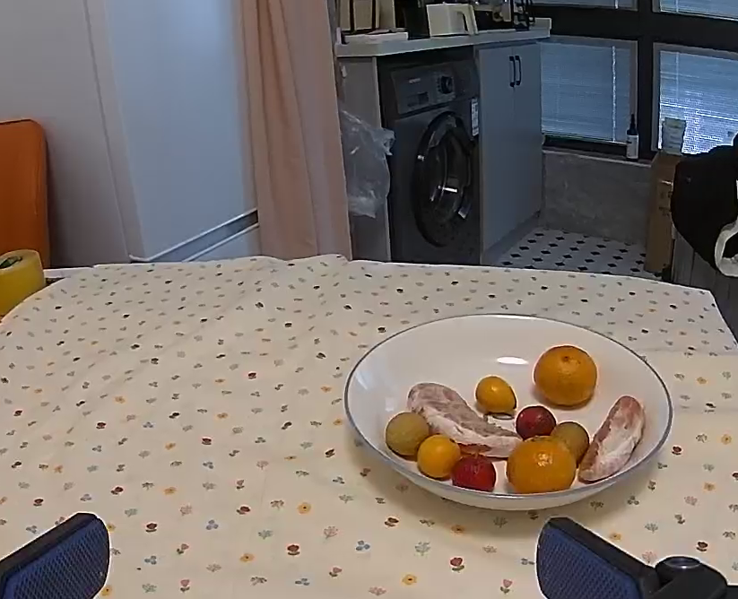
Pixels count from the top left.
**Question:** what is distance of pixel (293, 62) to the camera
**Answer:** Looks like 5 feet.

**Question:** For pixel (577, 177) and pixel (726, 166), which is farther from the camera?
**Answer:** Pixel (577, 177) is more distant.

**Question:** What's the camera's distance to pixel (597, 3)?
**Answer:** Roughly 8 feet.

